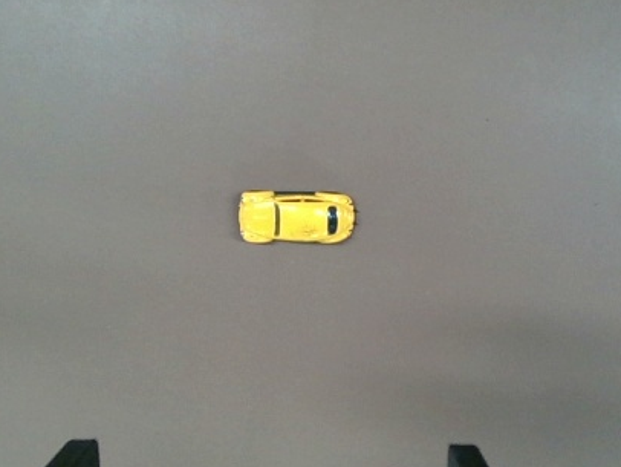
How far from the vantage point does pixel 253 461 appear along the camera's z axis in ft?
2.00

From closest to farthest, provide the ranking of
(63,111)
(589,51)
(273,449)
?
(589,51), (63,111), (273,449)

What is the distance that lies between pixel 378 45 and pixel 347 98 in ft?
0.18

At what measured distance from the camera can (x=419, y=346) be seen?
1.896ft

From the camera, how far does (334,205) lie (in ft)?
1.75

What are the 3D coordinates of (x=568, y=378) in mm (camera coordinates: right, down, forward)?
(253, 142, 573)

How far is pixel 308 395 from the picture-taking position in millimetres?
593

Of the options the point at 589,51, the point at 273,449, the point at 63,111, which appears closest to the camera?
the point at 589,51

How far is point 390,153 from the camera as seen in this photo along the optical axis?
548 millimetres

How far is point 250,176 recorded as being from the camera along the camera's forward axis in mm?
559

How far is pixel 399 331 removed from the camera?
0.58 meters

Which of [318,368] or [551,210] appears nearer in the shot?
[551,210]

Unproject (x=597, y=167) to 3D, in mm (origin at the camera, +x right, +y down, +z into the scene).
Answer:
(263, -60, 538)

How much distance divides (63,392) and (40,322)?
77 mm

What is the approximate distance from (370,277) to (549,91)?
0.773 feet

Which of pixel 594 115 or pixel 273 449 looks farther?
pixel 273 449

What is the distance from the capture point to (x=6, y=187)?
572 millimetres

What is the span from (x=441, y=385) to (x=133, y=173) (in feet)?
1.19

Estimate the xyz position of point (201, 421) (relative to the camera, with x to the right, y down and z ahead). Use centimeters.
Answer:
(-11.2, 19.3, 60.5)

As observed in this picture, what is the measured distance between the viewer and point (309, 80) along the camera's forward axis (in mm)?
541

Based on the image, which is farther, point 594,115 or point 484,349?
point 484,349

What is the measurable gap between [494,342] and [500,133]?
0.654 feet

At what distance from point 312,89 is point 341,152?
0.06 metres
